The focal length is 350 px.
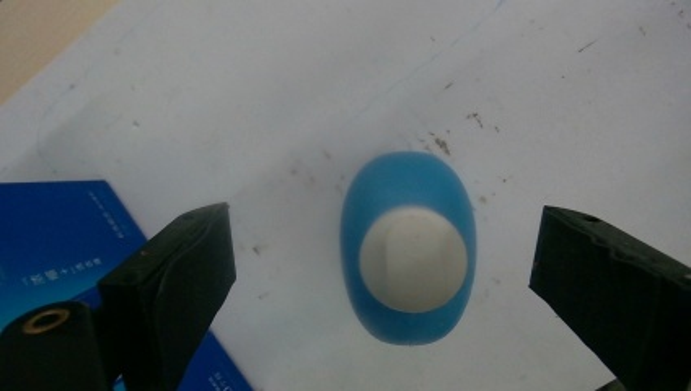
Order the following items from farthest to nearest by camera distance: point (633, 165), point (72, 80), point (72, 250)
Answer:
point (72, 80), point (633, 165), point (72, 250)

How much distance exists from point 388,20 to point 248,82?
126 mm

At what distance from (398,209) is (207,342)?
26.9cm

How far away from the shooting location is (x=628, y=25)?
26.5cm

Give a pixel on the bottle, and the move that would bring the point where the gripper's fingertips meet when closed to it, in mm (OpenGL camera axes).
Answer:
(409, 248), offset (8, -9, 11)

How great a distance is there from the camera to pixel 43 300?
0.207 m

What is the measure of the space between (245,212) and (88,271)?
0.118 meters

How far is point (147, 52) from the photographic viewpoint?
305 mm

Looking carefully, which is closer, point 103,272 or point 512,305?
point 103,272

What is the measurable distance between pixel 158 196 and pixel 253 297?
12.3cm

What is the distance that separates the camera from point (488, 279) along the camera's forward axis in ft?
0.951

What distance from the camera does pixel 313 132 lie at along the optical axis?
0.295 metres

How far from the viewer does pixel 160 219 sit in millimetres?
314

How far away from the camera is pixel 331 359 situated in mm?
308

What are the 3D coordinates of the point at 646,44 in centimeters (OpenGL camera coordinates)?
(22.8, 11.3, -26.4)

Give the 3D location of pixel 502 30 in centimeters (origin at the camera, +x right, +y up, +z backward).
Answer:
(12.4, 12.9, -27.4)

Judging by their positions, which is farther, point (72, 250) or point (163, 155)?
point (163, 155)

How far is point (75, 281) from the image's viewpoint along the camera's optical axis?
0.762ft
